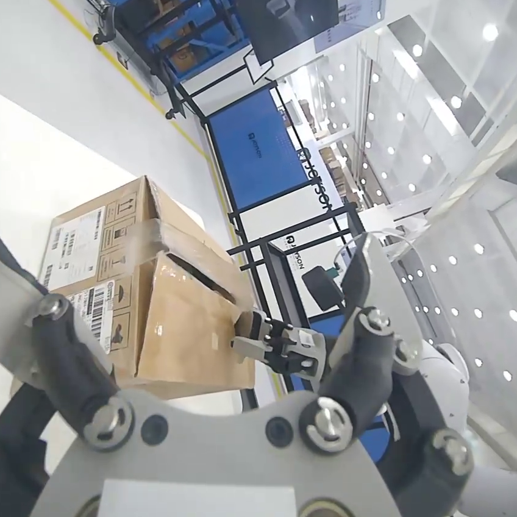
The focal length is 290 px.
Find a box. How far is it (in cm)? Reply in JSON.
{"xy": [152, 285], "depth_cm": 29.3}
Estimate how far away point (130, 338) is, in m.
0.27
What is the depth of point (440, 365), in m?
0.34
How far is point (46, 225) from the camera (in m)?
0.41
